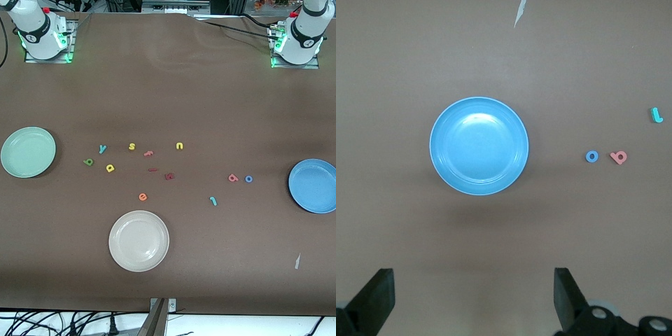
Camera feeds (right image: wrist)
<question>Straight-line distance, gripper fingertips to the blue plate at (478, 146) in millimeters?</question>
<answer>410</answer>
